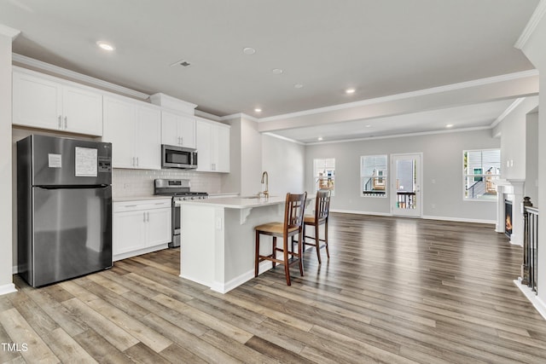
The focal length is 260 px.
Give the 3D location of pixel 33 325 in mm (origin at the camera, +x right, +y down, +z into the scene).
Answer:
(-1892, 1133, 2080)

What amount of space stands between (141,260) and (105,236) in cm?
68

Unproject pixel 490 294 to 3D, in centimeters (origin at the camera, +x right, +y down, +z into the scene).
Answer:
(221, 115, 268)

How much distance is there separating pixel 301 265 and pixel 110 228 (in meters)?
2.47

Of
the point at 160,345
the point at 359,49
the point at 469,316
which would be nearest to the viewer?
the point at 160,345

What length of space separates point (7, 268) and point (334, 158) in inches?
344

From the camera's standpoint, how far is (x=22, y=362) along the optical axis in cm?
167

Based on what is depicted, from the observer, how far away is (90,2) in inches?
87.9

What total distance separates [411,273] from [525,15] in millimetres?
2853

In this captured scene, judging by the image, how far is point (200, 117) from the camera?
18.0ft

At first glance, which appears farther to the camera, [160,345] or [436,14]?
[436,14]

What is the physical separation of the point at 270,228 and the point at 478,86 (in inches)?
146

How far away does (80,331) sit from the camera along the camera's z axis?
201 cm

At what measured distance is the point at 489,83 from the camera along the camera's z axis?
12.4 ft

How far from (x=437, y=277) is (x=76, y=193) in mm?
4371

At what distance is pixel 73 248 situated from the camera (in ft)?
10.00

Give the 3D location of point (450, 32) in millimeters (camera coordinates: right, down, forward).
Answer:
(1795, -1506, 2654)

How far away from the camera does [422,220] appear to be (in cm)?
767

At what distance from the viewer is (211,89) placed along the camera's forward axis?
14.3 feet

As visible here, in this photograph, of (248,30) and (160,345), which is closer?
(160,345)

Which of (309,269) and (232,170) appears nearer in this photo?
(309,269)

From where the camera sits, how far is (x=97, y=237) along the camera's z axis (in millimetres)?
3254

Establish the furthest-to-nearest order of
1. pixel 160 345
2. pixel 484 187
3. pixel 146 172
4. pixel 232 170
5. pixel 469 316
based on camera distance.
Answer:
pixel 484 187 → pixel 232 170 → pixel 146 172 → pixel 469 316 → pixel 160 345
